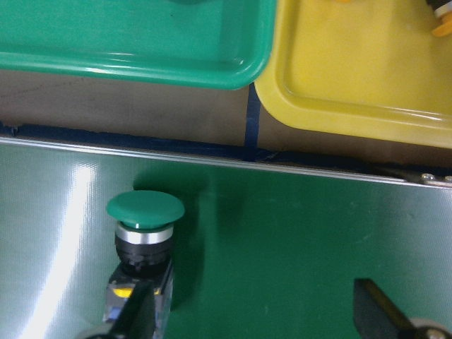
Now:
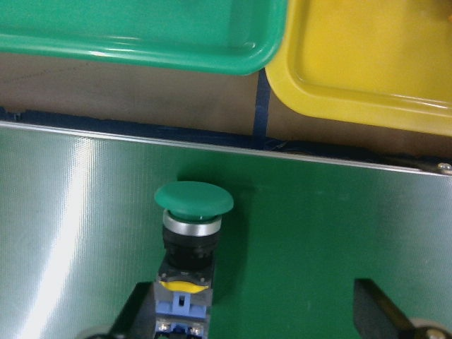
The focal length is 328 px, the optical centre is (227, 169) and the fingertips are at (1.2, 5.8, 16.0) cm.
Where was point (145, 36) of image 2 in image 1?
[140, 52]
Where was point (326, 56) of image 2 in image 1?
[314, 69]
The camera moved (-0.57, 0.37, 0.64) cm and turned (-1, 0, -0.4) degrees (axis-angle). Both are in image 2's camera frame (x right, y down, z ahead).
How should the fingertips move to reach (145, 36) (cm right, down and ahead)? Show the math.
In image 1: (140, 52)
Lens distortion: small
Without the rotation = (140, 52) rotated by (1, 0, 0.4) degrees = (140, 45)
Shift in y = 45 - 36 = 9 px, too small to triangulate
Estimated depth ≈ 22.7 cm
Right of the camera = (x - centre x) · depth / focal length = (145 - 227) · 22.7 / 328 = -5.7 cm
Down from the camera = (y - centre y) · depth / focal length = (36 - 169) · 22.7 / 328 = -9.2 cm
From the fingertips = (right, down, depth) - fingertips = (-5.7, -9.2, 22.7) - (1.2, 5.8, 16.0) = (-6.9, -15.0, 6.7) cm
Between the fingers? no
